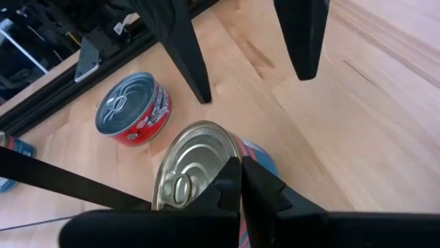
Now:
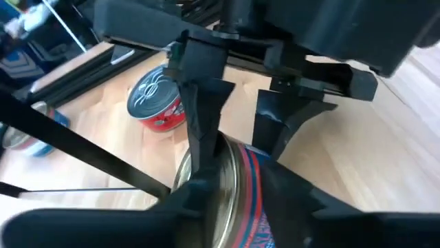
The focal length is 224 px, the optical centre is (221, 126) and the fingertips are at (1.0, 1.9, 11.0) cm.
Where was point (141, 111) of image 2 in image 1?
[111, 127]
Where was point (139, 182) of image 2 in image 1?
[115, 202]
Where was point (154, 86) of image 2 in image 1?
[123, 99]
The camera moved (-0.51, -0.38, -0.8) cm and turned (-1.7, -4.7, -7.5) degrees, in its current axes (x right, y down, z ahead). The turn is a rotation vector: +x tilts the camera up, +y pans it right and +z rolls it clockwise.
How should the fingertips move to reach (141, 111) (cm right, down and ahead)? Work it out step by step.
Same point in image 1: (111, 127)
Lens distortion: small
With the camera's turn undone = (111, 127) rotated by (1.7, 4.7, 7.5) degrees = (134, 108)
Parallax in x = 134 - 141 = -7 px, too small to triangulate
Depth: about 25.1 cm
Right of the camera: about -9.1 cm
Down from the camera: about -1.6 cm
From the fingertips = (right, down, depth) - fingertips = (-9.1, -1.6, 25.1) - (1.0, 1.9, 11.0) = (-10.1, -3.5, 14.1) cm
Would closing now pinch that exact spot? no
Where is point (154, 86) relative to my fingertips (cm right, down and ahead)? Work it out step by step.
Same point in image 1: (123, 99)
Lens distortion: small
With the camera's turn undone = (123, 99) rotated by (1.7, 4.7, 7.5) degrees = (148, 82)
Parallax in x = 148 - 154 = -6 px, too small to triangulate
Depth: about 27.1 cm
Right of the camera = (x - centre x) * depth / focal length = (154 - 221) * 27.1 / 224 = -8.1 cm
Down from the camera = (y - centre y) * depth / focal length = (86 - 126) * 27.1 / 224 = -4.8 cm
From the fingertips = (right, down, depth) - fingertips = (-8.1, -4.8, 27.1) - (1.0, 1.9, 11.0) = (-9.1, -6.7, 16.1) cm
Would closing now pinch that exact spot? no
